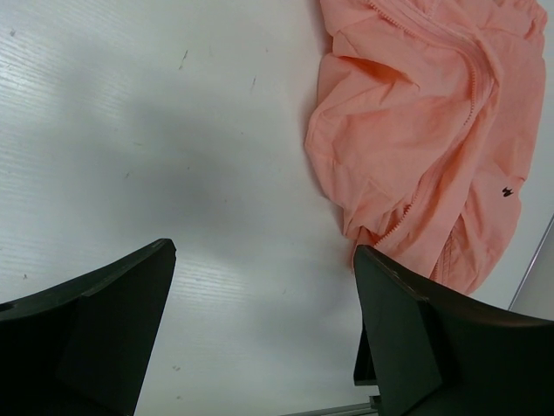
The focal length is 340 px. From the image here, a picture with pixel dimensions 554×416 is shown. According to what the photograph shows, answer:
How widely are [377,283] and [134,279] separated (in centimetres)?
8.0

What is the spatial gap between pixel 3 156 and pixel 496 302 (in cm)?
82.8

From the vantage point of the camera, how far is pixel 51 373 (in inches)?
2.75

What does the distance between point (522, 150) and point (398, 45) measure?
0.252 metres

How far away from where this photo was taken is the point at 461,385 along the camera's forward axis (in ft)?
0.214

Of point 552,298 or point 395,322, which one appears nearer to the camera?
point 395,322

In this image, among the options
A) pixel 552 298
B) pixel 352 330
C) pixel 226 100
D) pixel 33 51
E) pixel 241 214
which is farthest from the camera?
pixel 552 298

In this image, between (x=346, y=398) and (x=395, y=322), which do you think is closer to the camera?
(x=395, y=322)

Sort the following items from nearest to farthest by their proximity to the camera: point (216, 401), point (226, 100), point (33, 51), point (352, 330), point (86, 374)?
1. point (86, 374)
2. point (33, 51)
3. point (226, 100)
4. point (216, 401)
5. point (352, 330)

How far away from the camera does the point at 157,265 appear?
13.1cm

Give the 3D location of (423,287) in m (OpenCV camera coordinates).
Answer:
(0.040, 0.021, 0.092)

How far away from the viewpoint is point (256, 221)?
35.2 cm

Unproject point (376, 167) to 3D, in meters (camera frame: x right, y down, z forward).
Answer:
(0.094, -0.038, 0.324)

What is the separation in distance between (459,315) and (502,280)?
2.458 ft

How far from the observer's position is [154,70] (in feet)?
0.869

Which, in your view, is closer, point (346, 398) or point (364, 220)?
point (364, 220)

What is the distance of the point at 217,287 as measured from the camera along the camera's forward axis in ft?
1.158

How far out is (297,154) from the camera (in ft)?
1.156

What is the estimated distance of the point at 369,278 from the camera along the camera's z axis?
0.407 ft

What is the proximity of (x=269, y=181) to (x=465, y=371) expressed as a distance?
0.291 meters

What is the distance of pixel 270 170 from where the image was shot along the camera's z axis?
342mm

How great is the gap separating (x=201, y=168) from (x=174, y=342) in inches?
7.12

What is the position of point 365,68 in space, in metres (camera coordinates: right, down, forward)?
(0.081, -0.126, 0.311)
